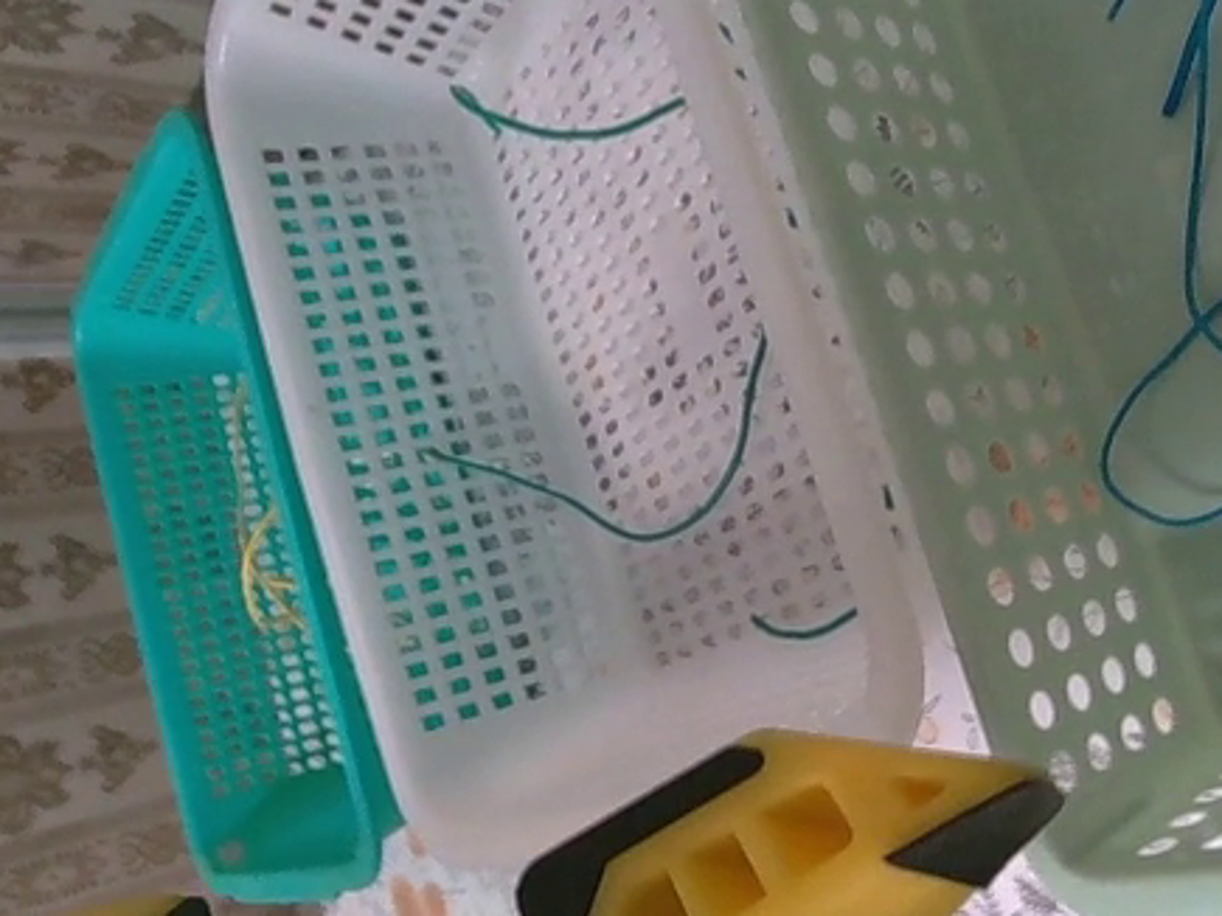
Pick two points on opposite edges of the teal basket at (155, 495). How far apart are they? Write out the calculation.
Actual size ≈ 36.0 cm
Opposite edges: (120, 197), (313, 901)
Size in the image = √((313 − 120)² + (901 − 197)²) = 730 px
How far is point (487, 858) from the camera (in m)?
0.370
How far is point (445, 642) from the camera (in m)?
0.425
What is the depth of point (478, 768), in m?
0.406
